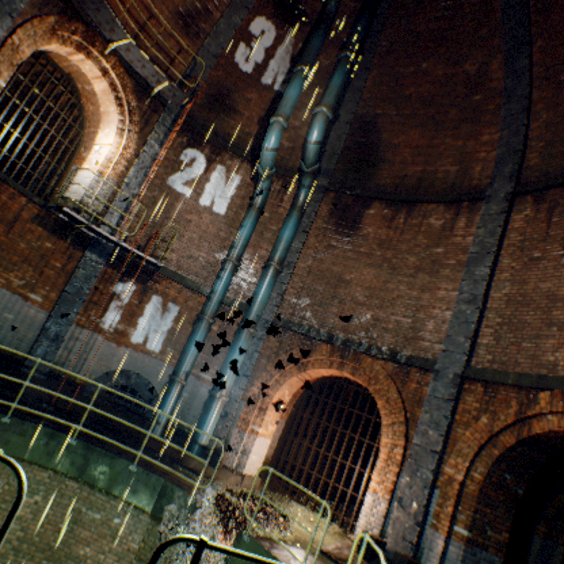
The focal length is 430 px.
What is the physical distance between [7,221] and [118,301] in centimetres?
384

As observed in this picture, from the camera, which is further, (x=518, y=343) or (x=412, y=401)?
(x=412, y=401)

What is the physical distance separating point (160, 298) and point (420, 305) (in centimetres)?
759

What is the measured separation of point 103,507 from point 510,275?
1069 cm

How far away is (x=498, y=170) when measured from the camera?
1260cm

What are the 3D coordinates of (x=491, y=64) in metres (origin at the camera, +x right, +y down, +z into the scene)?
(6.01, -6.39, 13.45)

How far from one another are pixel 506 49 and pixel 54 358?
50.6ft

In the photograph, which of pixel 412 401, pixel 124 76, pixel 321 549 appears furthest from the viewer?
pixel 124 76

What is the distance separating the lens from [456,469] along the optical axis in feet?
31.9

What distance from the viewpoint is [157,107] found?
13.6 m

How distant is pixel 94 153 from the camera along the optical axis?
12835 millimetres

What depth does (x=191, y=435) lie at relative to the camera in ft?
40.5

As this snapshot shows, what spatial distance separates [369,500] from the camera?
35.5 feet

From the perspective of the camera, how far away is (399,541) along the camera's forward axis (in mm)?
9779

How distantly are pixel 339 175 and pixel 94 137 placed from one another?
866 centimetres

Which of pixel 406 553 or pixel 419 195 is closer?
pixel 406 553

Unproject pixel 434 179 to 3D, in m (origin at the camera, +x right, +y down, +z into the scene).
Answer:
(4.56, -3.16, 13.96)

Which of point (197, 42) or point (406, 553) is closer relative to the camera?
point (406, 553)

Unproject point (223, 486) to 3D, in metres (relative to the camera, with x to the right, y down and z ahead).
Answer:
(-1.60, 5.29, 11.35)

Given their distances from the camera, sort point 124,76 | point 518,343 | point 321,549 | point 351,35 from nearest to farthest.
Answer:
point 321,549 < point 518,343 < point 124,76 < point 351,35

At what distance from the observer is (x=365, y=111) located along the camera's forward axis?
15329 mm

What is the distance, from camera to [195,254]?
45.8 feet

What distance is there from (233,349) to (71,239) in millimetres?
5776
